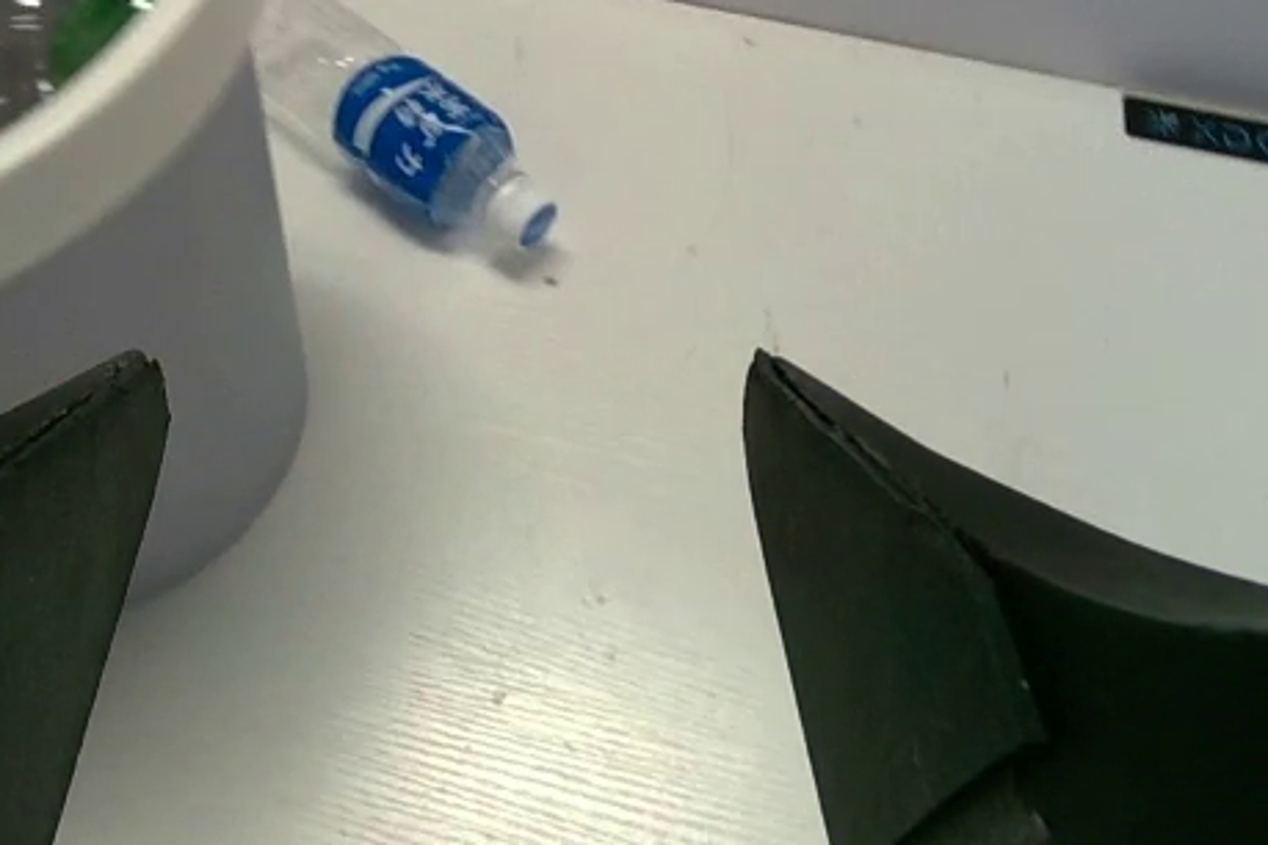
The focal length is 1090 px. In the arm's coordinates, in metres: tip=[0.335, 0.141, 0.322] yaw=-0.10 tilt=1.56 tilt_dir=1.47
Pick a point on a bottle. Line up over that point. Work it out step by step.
Bottle: pixel (346, 92)
Going straight down, the gripper lands at: (505, 837)
Error right in the picture: about -0.076 m
Error up in the picture: about 0.315 m
Picture right, in the arm's axes = (cos(yaw), sin(yaw)) = (cos(-0.10), sin(-0.10)) = (0.995, -0.100)
Picture up, in the arm's axes = (-sin(yaw), cos(yaw)) = (0.100, 0.995)
Move = error right * picture right + error up * picture up = -0.076 * (0.995, -0.100) + 0.315 * (0.100, 0.995) = (-0.044, 0.321) m
New position = tip + move = (0.335, 0.141) + (-0.044, 0.321) = (0.291, 0.462) m
Distance to move = sqrt((-0.044)^2 + 0.321^2) = 0.324 m
Lined up to begin with (within 0.02 m)? 0.324 >= 0.02, so no
